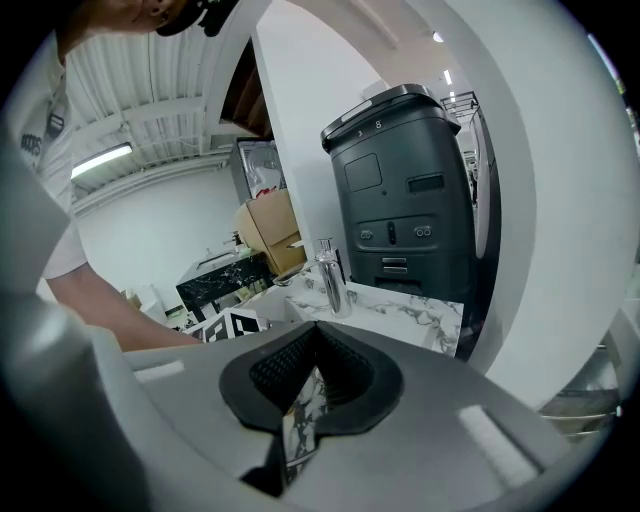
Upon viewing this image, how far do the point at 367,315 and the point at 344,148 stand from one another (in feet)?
2.022

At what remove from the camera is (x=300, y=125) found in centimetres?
71.8

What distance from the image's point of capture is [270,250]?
798mm

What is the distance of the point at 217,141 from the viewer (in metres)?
2.011

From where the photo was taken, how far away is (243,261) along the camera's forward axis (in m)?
0.780

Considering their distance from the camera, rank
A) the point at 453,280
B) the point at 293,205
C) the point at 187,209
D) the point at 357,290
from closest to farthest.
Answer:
the point at 357,290 → the point at 453,280 → the point at 293,205 → the point at 187,209

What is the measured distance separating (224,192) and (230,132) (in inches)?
52.35

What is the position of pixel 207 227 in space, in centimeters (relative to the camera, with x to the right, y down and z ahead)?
(-229.7, -46.2, 269.3)

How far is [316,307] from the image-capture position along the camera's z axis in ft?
1.186

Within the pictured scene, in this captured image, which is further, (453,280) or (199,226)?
(199,226)

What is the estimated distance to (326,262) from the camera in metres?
0.275

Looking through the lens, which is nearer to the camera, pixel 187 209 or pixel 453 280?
pixel 453 280

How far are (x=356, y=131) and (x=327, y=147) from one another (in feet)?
0.554

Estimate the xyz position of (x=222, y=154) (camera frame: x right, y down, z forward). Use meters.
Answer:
(-1.874, -1.860, 2.358)

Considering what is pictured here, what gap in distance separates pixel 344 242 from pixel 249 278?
2.015ft

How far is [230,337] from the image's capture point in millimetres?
155

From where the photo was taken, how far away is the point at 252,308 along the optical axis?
38.2 cm

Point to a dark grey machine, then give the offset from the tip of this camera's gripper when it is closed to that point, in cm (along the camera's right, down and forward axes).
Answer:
(405, 190), offset (30.0, -25.4, 34.4)
